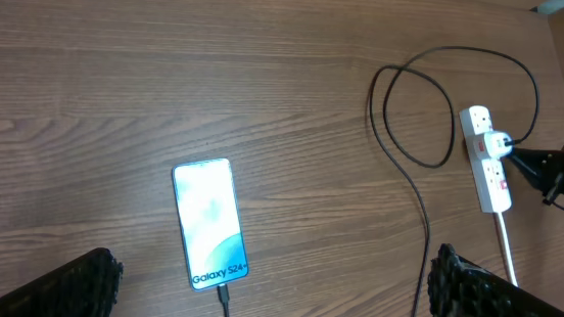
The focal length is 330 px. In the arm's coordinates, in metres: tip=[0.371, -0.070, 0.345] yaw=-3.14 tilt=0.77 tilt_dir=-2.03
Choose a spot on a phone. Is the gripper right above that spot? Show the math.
Phone: at (203, 186)
Spot straight below the gripper: (164, 233)
Error right in the picture ≈ 0.044 m
Error up in the picture ≈ 0.059 m
Picture right, in the arm's axes = (cos(yaw), sin(yaw)) = (cos(-3.14), sin(-3.14)) = (-1.000, -0.002)
Picture up, in the arm's axes = (-sin(yaw), cos(yaw)) = (0.002, -1.000)
Move = error right × picture right + error up × picture up = 0.044 × (-1.000, -0.002) + 0.059 × (0.002, -1.000) = (-0.044, -0.059) m
New position = tip + move = (0.371, -0.070) + (-0.044, -0.059) = (0.327, -0.129) m
Length of the move = √((-0.044)² + (-0.059)²) = 0.074 m
Lined up (within 0.02 m)? 0.074 ≥ 0.02, so no
